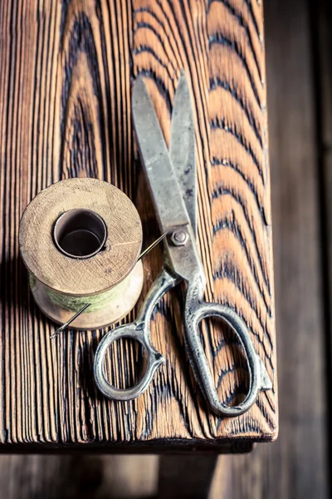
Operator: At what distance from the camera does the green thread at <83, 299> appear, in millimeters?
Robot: 580 millimeters
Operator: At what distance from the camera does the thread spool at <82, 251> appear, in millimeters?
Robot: 610 millimeters
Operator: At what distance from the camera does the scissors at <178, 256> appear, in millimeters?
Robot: 612 millimeters
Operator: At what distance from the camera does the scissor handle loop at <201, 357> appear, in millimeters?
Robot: 602 millimeters
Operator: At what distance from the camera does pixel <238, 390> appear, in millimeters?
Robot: 609 millimeters
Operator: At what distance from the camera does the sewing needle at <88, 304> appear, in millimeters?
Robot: 590 millimeters
